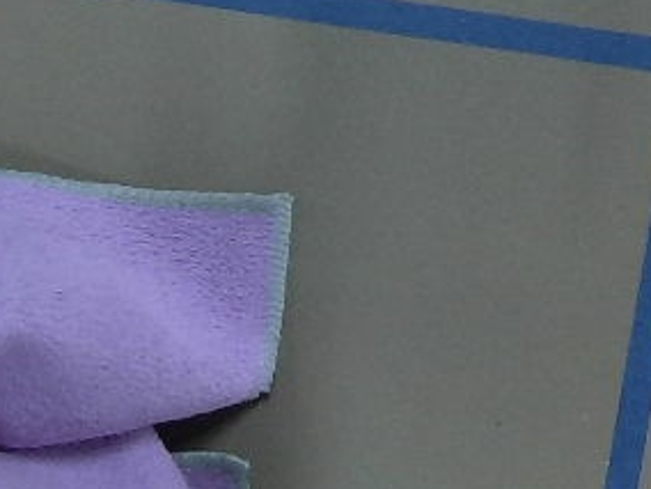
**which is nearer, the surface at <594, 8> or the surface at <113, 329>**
surface at <113, 329>

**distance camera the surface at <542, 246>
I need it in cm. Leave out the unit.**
33.0

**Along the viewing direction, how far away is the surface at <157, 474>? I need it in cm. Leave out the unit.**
30.2

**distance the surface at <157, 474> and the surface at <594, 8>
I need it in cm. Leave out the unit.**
19.3

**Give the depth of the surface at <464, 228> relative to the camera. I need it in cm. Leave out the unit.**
33.1

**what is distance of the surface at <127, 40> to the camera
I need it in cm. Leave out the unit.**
33.9

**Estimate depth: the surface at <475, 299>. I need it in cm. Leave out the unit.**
33.0

